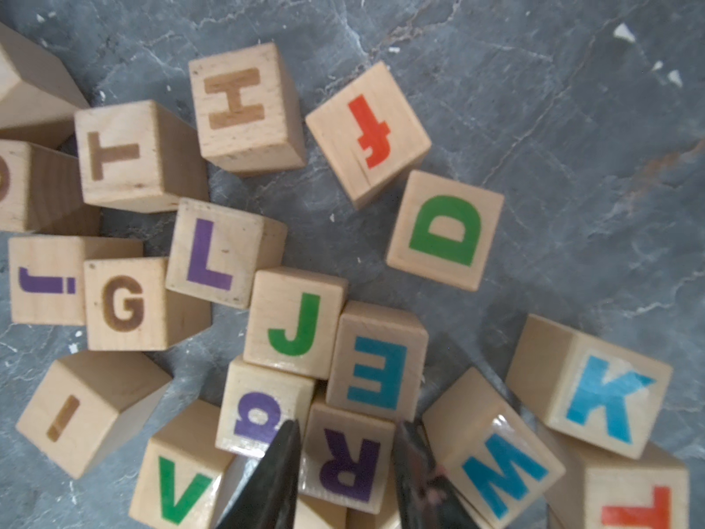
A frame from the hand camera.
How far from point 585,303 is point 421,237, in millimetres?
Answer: 79
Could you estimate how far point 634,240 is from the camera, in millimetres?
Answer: 116
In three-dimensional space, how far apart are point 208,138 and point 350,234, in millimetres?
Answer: 59
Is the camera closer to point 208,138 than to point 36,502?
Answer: yes
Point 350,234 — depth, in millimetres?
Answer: 123
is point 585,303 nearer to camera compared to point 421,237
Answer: no
